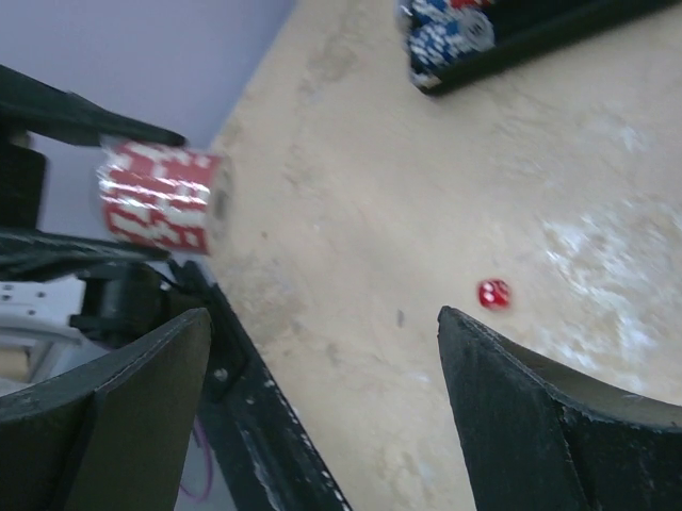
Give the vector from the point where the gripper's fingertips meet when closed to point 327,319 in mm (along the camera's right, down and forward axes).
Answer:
(-6, 34, 298)

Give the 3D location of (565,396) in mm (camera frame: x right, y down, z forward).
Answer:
(38, 24, 80)

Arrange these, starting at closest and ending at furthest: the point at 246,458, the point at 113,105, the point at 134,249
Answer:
the point at 134,249, the point at 246,458, the point at 113,105

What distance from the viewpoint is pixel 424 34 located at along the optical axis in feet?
1.310

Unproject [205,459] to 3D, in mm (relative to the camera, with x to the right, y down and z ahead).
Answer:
(-148, 221, 491)

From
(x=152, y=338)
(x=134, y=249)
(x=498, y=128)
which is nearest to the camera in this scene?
(x=152, y=338)

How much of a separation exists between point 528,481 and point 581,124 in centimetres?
32.1

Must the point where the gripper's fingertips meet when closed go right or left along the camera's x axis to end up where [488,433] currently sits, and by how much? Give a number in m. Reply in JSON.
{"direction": "right", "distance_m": 0.041}

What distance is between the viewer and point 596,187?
1.057ft

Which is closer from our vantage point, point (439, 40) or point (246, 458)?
point (439, 40)

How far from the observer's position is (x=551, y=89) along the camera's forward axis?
363mm

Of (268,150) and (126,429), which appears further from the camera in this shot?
(268,150)

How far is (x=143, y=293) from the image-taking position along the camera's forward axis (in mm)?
464

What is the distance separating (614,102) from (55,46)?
2.018 feet

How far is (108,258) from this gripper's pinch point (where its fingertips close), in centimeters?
9.2

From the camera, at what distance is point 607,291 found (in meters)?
0.300

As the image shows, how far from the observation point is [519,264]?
0.341 m

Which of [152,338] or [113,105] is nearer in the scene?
[152,338]

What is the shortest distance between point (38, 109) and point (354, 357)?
313mm

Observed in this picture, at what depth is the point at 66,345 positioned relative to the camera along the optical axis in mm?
815

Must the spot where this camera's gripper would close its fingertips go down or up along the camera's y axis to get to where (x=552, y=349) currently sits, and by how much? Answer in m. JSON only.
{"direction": "down", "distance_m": 0.035}

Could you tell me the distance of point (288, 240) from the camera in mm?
515

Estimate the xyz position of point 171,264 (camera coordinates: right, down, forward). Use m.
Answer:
(-0.234, 0.013, 0.626)

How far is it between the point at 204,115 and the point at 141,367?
0.688 m

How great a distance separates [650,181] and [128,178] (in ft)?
1.012

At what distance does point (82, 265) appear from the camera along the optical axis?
0.182 m

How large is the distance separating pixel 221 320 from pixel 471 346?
458 millimetres
